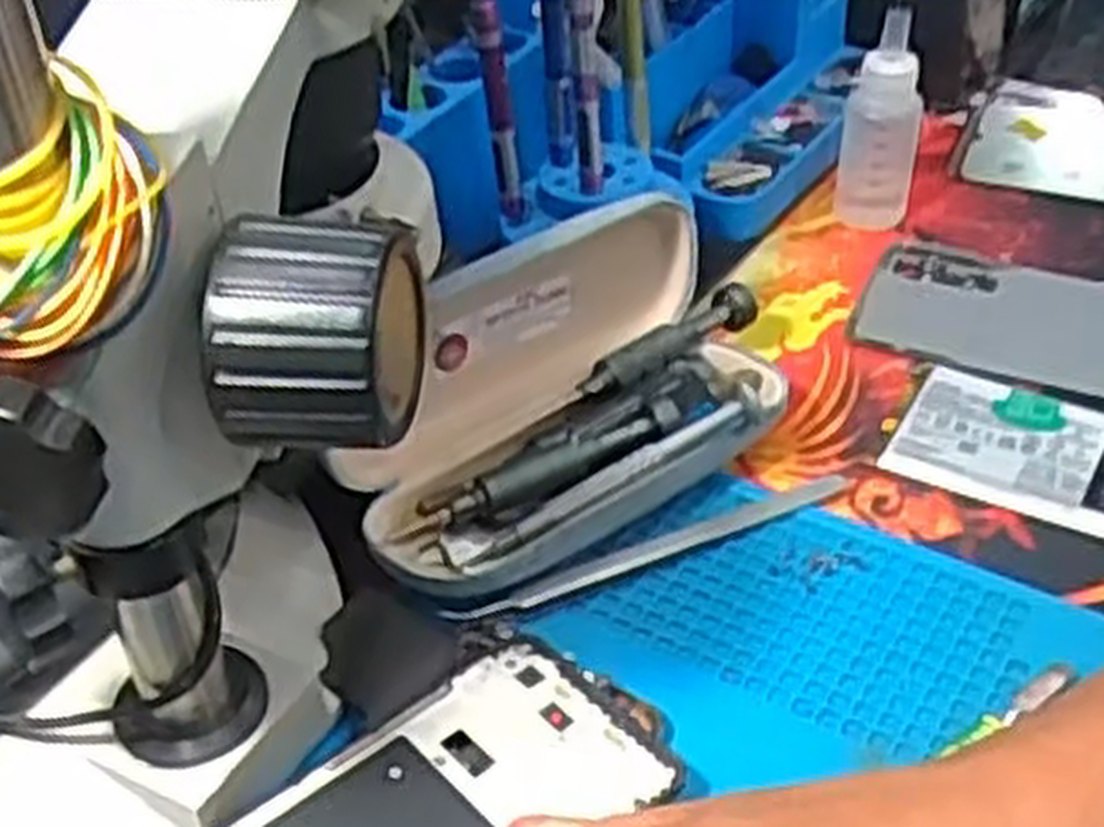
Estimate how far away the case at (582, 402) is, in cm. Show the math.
Endpoints: (362, 536), (756, 299)
True size ≈ 15.7 cm
Size in the image = sqrt((756 - 362)^2 + (536 - 299)^2) = 460 px
Focal length ≈ 1440 px
Depth = focal length * true size / size in the image = 1440 * 15.7 / 460 = 49.1 cm
